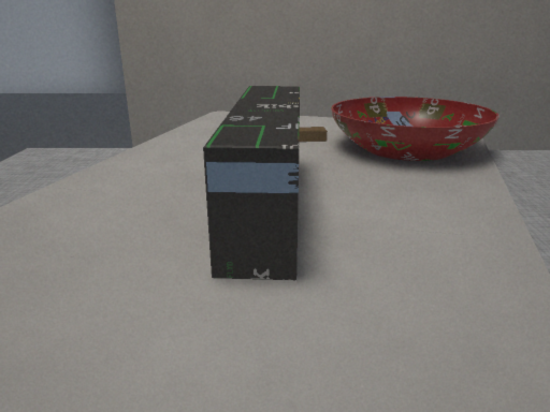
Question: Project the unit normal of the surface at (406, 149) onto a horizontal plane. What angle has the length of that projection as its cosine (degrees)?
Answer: Roughly 48 degrees.

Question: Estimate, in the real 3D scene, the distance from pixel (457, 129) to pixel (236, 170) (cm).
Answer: Roughly 24.4 centimetres.

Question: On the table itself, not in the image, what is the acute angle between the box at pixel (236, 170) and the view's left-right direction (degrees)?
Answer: Roughly 87 degrees.

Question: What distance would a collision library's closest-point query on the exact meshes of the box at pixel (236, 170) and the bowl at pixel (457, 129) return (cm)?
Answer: Roughly 4.8 centimetres.

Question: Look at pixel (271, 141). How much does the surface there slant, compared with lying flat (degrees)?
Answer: Roughly 1 degree.

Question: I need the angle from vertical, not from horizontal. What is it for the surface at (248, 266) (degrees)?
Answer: Roughly 0 degrees.

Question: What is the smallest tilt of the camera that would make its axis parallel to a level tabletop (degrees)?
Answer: Roughly 23 degrees.

